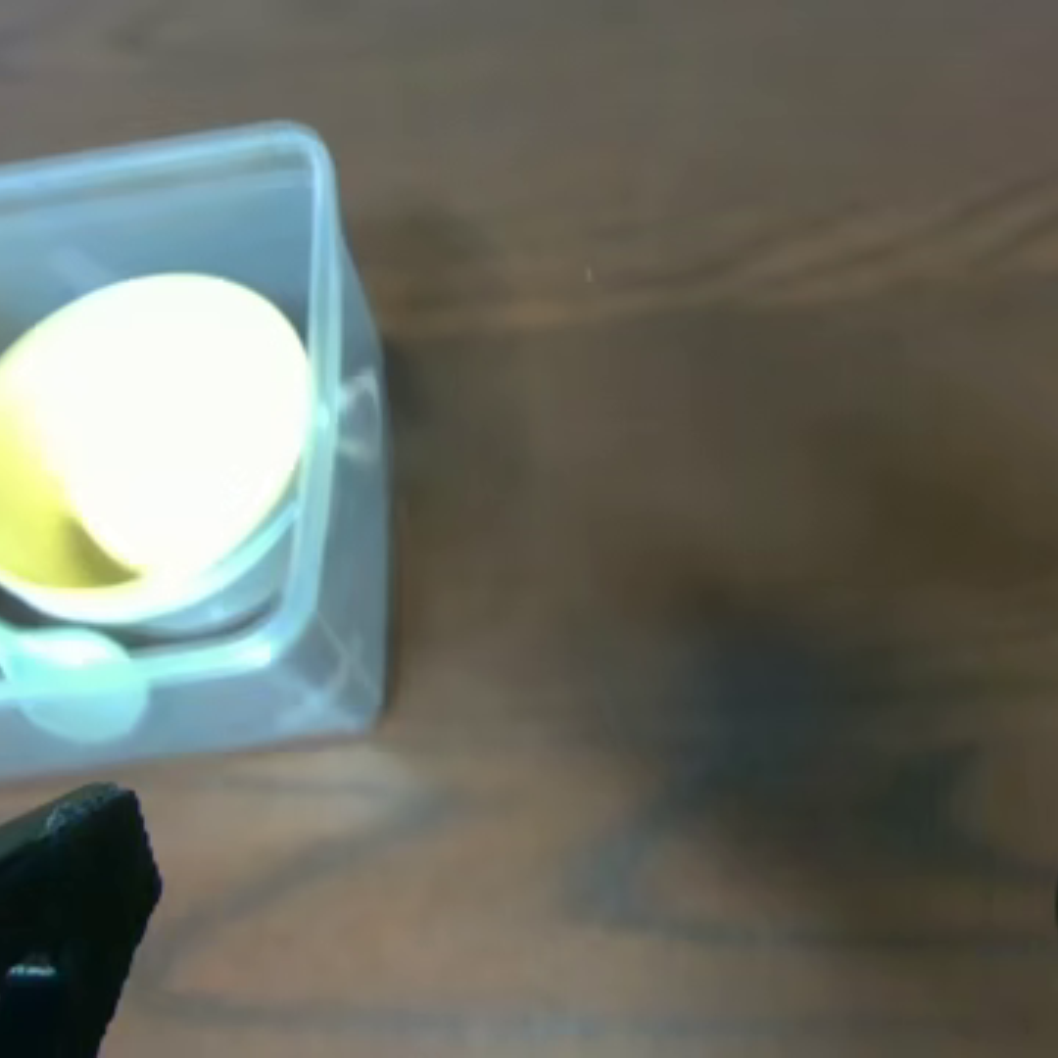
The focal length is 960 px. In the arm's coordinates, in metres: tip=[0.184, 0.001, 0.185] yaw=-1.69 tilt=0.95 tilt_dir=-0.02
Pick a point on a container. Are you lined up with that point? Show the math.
Container: pixel (1, 239)
Spot straight below the gripper: (688, 997)
Offset right in the image ≈ -0.217 m
Offset up in the image ≈ 0.224 m
Image right, in the arm's axes = (cos(yaw), sin(yaw)) = (cos(-1.69), sin(-1.69)) = (-0.119, -0.993)
Image up, in the arm's axes = (-sin(yaw), cos(yaw)) = (0.993, -0.119)
Move = offset right × image right + offset up × image up = -0.217 × (-0.119, -0.993) + 0.224 × (0.993, -0.119) = (0.248, 0.189) m
New position = tip + move = (0.184, 0.001) + (0.248, 0.189) = (0.432, 0.190) m
Distance to move = √(0.248² + 0.189²) = 0.312 m
Lined up (within 0.02 m)? 0.312 ≥ 0.02, so no
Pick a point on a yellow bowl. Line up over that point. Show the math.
Yellow bowl: pixel (133, 427)
Spot straight below the gripper: (688, 997)
Offset right in the image ≈ -0.176 m
Offset up in the image ≈ 0.170 m
Image right, in the arm's axes = (cos(yaw), sin(yaw)) = (cos(-1.69), sin(-1.69)) = (-0.119, -0.993)
Image up, in the arm's axes = (-sin(yaw), cos(yaw)) = (0.993, -0.119)
Move = offset right × image right + offset up × image up = -0.176 × (-0.119, -0.993) + 0.170 × (0.993, -0.119) = (0.190, 0.155) m
New position = tip + move = (0.184, 0.001) + (0.190, 0.155) = (0.374, 0.156) m
Distance to move = √(0.190² + 0.155²) = 0.245 m
Lined up already (within 0.02 m)? 0.245 ≥ 0.02, so no
